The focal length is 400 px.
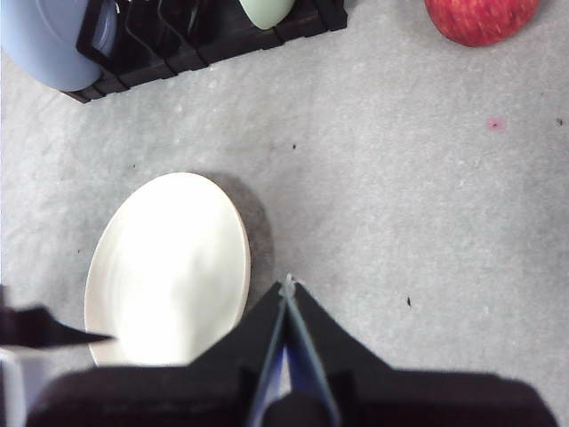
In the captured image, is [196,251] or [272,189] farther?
[196,251]

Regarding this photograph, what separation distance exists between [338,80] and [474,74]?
11.1cm

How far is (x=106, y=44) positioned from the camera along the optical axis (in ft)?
1.598

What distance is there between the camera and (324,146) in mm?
342

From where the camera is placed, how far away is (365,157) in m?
0.319

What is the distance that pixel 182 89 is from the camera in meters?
0.463

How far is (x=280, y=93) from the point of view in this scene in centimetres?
38.4

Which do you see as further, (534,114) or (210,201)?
(210,201)

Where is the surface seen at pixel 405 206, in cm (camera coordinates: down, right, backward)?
(-0.4, 8.3, -29.2)

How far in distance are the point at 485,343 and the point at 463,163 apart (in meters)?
0.119

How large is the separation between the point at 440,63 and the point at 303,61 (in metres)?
0.128

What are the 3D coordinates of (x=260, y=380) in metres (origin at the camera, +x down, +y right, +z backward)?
(0.032, -0.006, -0.077)

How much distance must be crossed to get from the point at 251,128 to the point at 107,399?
35.6 cm

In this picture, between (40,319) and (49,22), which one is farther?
(49,22)

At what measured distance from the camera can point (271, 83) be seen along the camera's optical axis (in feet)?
1.291

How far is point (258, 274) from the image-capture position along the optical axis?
34.1 cm

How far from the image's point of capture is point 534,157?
0.258 meters

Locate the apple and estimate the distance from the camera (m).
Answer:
[481, 18], 0.254 m
